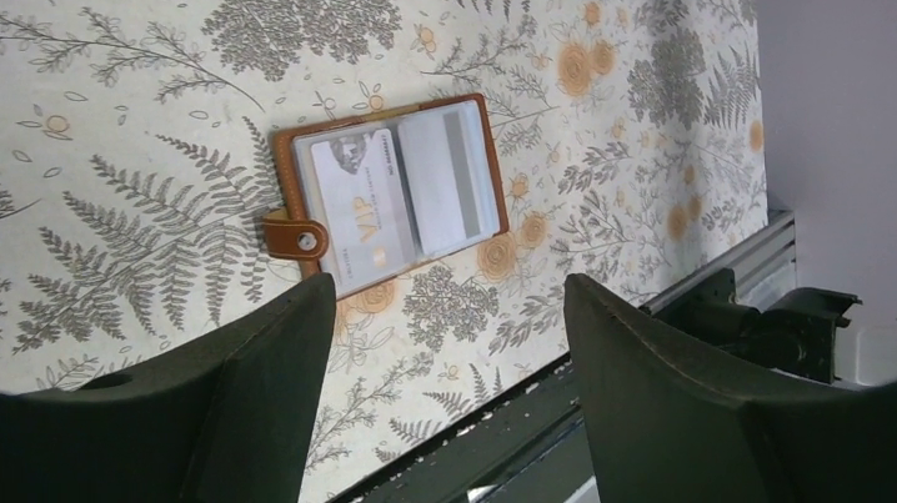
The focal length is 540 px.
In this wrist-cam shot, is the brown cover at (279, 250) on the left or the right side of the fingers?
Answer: left
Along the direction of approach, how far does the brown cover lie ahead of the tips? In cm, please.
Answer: 8.2 cm
